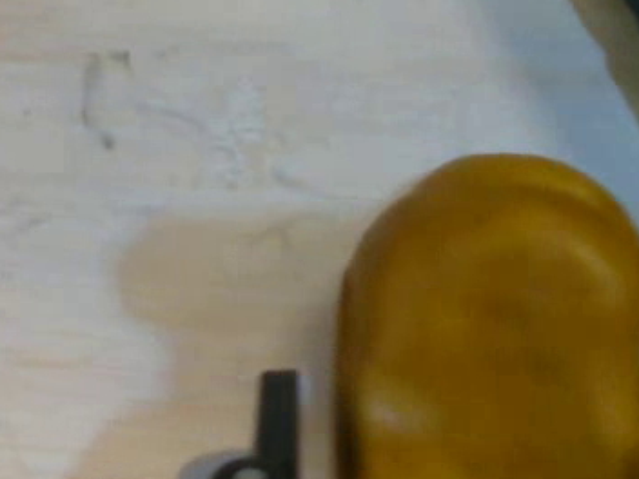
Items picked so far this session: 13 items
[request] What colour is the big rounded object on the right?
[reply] Brownish yellow
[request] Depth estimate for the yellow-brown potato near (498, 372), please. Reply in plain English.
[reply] Approximately 17.2 centimetres.
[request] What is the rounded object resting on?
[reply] A pale, worn tabletop
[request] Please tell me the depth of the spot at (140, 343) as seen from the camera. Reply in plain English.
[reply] Looks like 23.2 centimetres.
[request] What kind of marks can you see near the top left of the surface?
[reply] Dark scuffs and scratches
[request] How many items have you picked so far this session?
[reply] 13 items
